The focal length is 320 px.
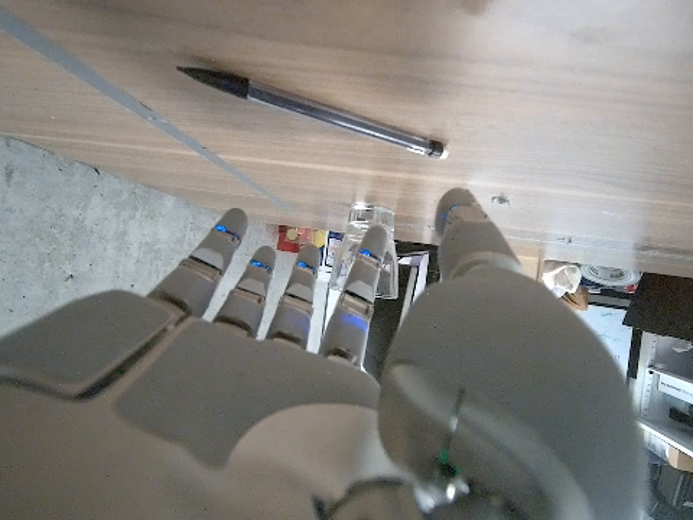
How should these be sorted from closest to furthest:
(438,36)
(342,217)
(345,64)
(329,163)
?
1. (438,36)
2. (345,64)
3. (329,163)
4. (342,217)

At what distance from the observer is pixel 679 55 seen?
108mm

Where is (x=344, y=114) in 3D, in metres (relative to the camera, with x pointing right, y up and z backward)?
(-0.001, 0.072, -0.173)

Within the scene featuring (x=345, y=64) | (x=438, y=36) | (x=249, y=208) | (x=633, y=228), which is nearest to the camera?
(x=438, y=36)

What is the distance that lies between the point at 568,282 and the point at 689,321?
0.27 metres

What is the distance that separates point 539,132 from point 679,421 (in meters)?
2.90

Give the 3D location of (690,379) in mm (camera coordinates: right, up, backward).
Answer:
(2060, -661, -1921)

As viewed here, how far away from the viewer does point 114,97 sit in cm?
19.7

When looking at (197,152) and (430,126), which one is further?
(197,152)

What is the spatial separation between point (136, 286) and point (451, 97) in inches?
22.22

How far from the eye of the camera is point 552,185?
0.807ft

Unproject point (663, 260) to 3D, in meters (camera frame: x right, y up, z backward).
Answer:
(0.515, -0.002, -0.526)

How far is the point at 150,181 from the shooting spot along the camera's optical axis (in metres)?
0.46

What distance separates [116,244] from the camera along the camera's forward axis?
1.568 feet

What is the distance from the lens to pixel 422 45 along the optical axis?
0.12 m

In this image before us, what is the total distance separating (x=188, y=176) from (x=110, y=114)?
169mm

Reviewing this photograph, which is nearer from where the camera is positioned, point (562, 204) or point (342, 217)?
point (562, 204)

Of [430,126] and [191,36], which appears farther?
[430,126]

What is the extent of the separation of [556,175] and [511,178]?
28 millimetres

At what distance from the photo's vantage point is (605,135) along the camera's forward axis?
0.536ft

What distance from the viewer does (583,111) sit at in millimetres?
146

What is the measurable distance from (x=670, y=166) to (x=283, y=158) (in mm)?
254

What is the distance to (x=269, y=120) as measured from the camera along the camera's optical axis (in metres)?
0.20
